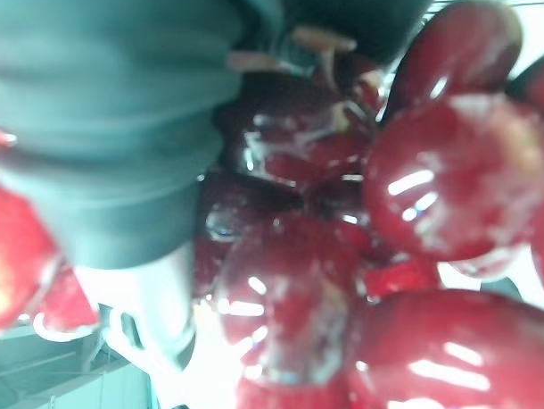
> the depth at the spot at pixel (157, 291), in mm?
90 millimetres
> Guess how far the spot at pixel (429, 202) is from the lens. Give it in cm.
6.2 centimetres
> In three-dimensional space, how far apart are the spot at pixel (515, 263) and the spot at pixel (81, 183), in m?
0.105 metres
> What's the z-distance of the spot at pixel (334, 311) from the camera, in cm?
6.6 centimetres
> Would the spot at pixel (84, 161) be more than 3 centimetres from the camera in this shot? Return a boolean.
true
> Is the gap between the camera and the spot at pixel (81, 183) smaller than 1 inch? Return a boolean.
false
